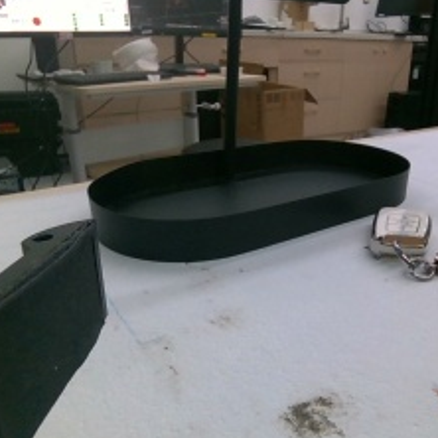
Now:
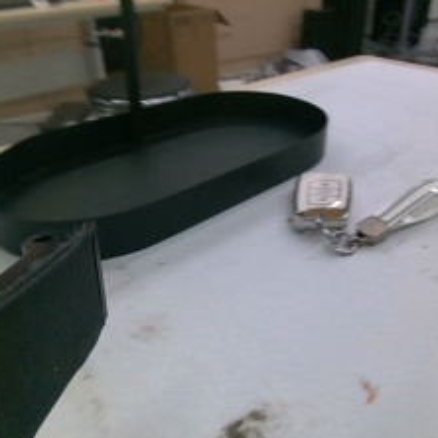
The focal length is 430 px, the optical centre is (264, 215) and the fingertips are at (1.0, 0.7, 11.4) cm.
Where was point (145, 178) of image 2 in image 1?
[231, 205]
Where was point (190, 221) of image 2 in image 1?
[271, 240]
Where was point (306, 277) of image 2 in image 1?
[382, 294]
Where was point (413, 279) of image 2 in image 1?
out of view
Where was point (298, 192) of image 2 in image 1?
[377, 222]
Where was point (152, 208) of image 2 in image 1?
[238, 219]
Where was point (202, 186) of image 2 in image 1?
[285, 206]
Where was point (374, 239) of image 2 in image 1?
out of view
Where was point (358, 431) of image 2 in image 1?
[428, 430]
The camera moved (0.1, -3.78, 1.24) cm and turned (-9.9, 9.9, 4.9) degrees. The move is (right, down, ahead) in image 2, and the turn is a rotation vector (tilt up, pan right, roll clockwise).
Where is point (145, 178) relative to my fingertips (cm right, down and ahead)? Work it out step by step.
Same point in image 1: (231, 205)
Lens distortion: small
Without the rotation = (231, 205) rotated by (9.9, -9.9, -4.9) degrees = (149, 134)
Shift in y = 134 − 178 = -44 px
Pixels from centre = 134 − 215 = -81 px
Depth = (focal length × move down − pixels from centre × move ahead) / shift = (430 × (-3.78) − (-81) × 1.24) / (-44) = (-1625.4 − (-100.44)) / (-44) = -1524.96 / (-44) = 34.7 cm
Right of the camera = (x − centre x) × depth / focal length = (145 − 264) × 34.7 / 430 = -9.6 cm
Down from the camera = (y − centre y) × depth / focal length = (178 − 215) × 34.7 / 430 = -3.0 cm
From the fingertips = (right, down, depth) − fingertips = (-9.6, -3.0, 34.7) − (1.0, 0.7, 11.4) = (-10.6, -3.7, 23.3) cm
Is that point where the fingertips would close? no
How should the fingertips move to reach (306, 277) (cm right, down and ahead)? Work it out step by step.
Same point in image 1: (382, 294)
Lens distortion: small
Without the rotation = (382, 294) rotated by (9.9, -9.9, -4.9) degrees = (307, 211)
Shift in y = 211 − 277 = -66 px
Pixels from centre = 211 − 215 = -4 px
Depth = (focal length × move down − pixels from centre × move ahead) / shift = (430 × (-3.78) − (-4) × 1.24) / (-66) = (-1625.4 − (-4.96)) / (-66) = -1620.44 / (-66) = 24.6 cm
Right of the camera = (x − centre x) × depth / focal length = (306 − 264) × 24.6 / 430 = 2.4 cm
Down from the camera = (y − centre y) × depth / focal length = (277 − 215) × 24.6 / 430 = 3.5 cm
From the fingertips = (right, down, depth) − fingertips = (2.4, 3.5, 24.6) − (1.0, 0.7, 11.4) = (1.4, 2.8, 13.2) cm
Is that point where the fingertips would close? no
